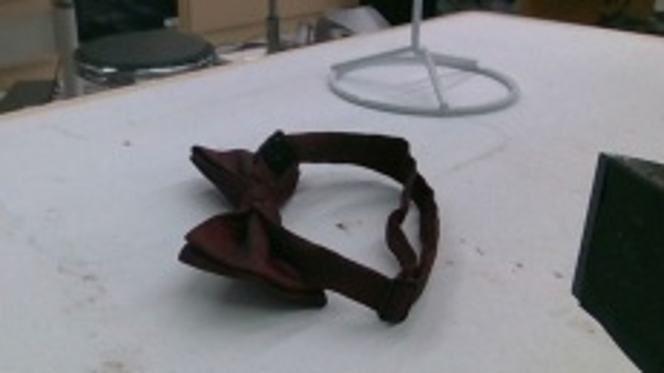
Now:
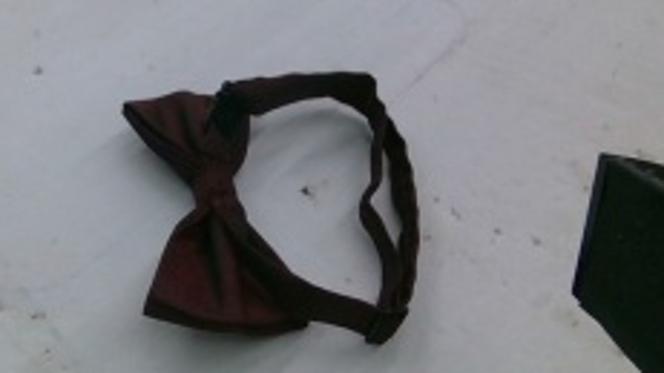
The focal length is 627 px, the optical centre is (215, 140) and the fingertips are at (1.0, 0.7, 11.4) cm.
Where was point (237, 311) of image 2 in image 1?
[260, 265]
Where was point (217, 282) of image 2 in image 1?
[247, 249]
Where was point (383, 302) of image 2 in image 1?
[397, 278]
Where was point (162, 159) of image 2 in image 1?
[217, 186]
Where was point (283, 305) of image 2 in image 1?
[305, 278]
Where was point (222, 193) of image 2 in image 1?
[262, 199]
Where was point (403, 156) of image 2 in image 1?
[431, 200]
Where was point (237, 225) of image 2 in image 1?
[272, 217]
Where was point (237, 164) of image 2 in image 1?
[282, 199]
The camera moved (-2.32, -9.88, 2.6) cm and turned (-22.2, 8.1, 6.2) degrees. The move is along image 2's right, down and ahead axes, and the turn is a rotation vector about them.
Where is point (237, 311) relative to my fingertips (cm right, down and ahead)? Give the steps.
In image 1: (260, 265)
Lens distortion: small
Without the rotation = (260, 265) rotated by (22.2, -8.1, -6.2) degrees = (170, 18)
Parallax in y = 18 - 311 = -293 px
Pixels from centre = 18 - 140 = -122 px
Depth = (focal length × move down - pixels from centre × move ahead) / parallax = (627 × (-9.88) - (-122) × 2.6) / (-293) = (-6194.76 - (-317.2)) / (-293) = -5877.56 / (-293) = 20.1 cm
Right of the camera = (x - centre x) × depth / focal length = (237 - 215) × 20.1 / 627 = 0.7 cm
Down from the camera = (y - centre y) × depth / focal length = (311 - 140) × 20.1 / 627 = 5.5 cm
Offset = (right, down, depth) - fingertips = (0.7, 5.5, 20.1) - (1.0, 0.7, 11.4) = (-0.3, 4.8, 8.7) cm
If I closed now, would that point be between the fingertips? no
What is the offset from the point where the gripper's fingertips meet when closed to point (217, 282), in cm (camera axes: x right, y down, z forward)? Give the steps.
In image 1: (247, 249)
Lens distortion: small
Without the rotation = (247, 249) rotated by (22.2, -8.1, -6.2) degrees = (155, 4)
Parallax in y = 4 - 282 = -278 px
Pixels from centre = 4 - 140 = -136 px
Depth = (focal length × move down - pixels from centre × move ahead) / parallax = (627 × (-9.88) - (-136) × 2.6) / (-278) = (-6194.76 - (-353.6)) / (-278) = -5841.16 / (-278) = 21.0 cm
Right of the camera = (x - centre x) × depth / focal length = (217 - 215) × 21.0 / 627 = 0.1 cm
Down from the camera = (y - centre y) × depth / focal length = (282 - 140) × 21.0 / 627 = 4.8 cm
Offset = (right, down, depth) - fingertips = (0.1, 4.8, 21.0) - (1.0, 0.7, 11.4) = (-0.9, 4.1, 9.6) cm
If I closed now, would that point be between the fingertips? no
